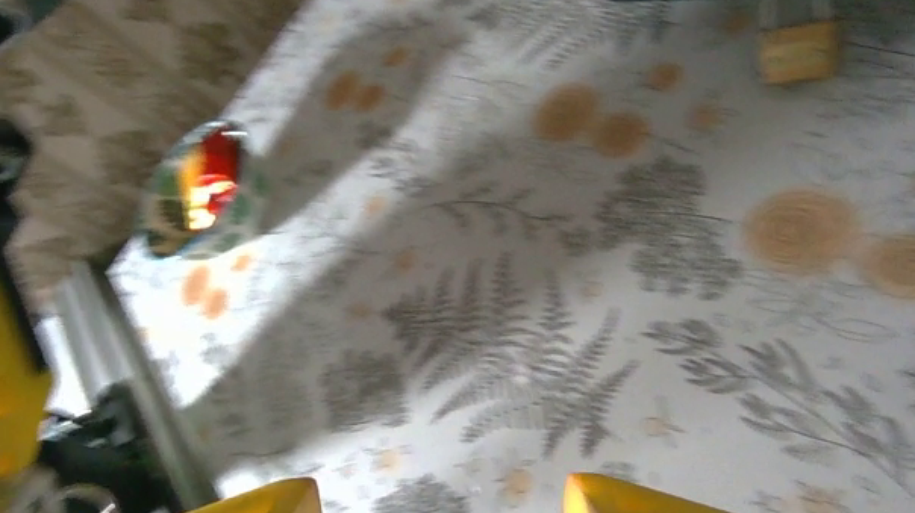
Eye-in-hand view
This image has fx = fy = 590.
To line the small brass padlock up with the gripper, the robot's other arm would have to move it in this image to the left.
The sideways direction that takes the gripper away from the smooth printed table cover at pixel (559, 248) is left.
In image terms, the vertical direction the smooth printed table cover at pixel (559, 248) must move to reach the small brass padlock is up.
